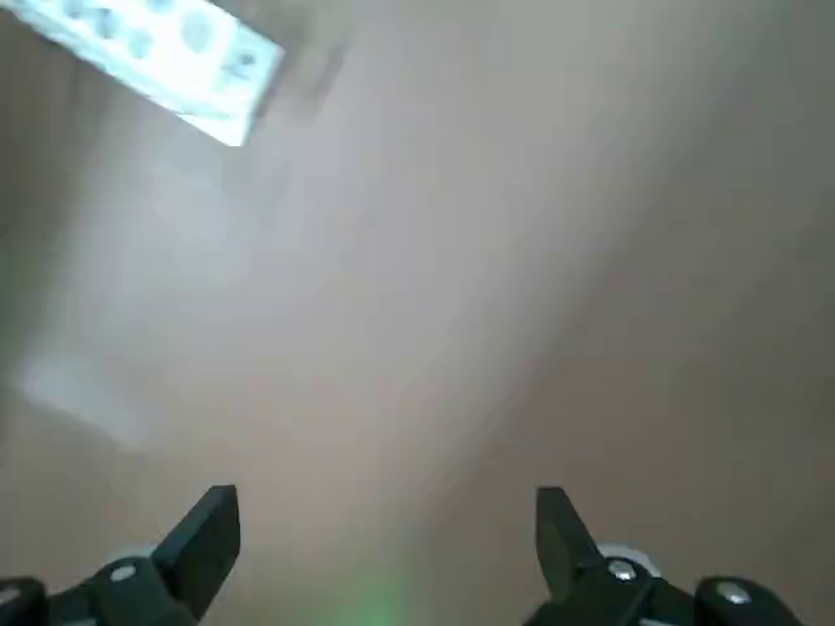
Centering the tool tip on the white perforated rack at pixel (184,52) calls for a sideways translation of 17 centimetres to the left.
The forward distance from the fingertips along the gripper's axis to the white perforated rack is 25 centimetres.
